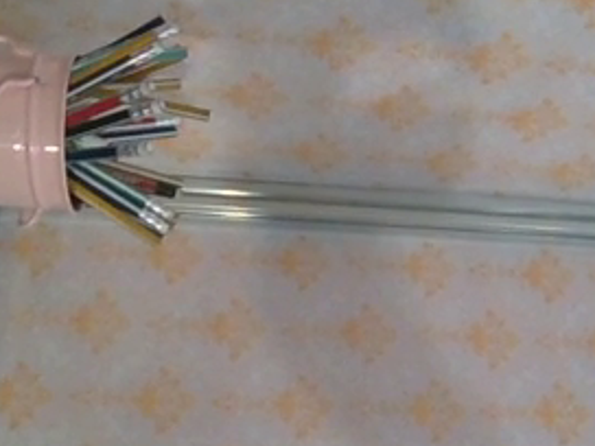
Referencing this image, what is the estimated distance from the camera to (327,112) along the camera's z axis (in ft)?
2.464

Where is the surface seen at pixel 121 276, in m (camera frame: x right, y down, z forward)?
(-0.164, 0.051, 0.813)

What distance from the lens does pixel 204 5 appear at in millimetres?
646

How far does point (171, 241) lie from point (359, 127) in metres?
0.213

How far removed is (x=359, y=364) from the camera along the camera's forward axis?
31.19 inches

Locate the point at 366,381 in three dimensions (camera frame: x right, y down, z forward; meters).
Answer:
(0.064, 0.147, 0.784)

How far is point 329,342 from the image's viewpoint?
799 mm

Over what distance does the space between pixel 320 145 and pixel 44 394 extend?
0.330 meters

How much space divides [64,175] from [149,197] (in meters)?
0.053

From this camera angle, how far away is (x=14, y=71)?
492 millimetres

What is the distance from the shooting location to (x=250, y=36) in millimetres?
673

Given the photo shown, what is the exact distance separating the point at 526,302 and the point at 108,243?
0.409 m

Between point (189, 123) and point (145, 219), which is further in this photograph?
point (189, 123)

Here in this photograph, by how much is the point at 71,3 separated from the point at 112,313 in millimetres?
283

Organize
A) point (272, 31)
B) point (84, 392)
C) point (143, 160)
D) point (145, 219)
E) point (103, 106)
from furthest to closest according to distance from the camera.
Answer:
point (143, 160), point (84, 392), point (272, 31), point (145, 219), point (103, 106)

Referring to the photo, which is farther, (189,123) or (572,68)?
(189,123)

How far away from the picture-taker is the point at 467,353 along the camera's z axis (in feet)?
2.646

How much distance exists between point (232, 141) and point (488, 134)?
9.00 inches

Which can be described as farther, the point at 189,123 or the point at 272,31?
the point at 189,123

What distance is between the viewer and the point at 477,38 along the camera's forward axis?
66.9 cm

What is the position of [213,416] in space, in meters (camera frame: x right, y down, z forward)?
(-0.075, 0.172, 0.756)

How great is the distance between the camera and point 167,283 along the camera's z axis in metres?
0.814

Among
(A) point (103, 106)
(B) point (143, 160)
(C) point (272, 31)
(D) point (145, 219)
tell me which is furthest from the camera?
(B) point (143, 160)
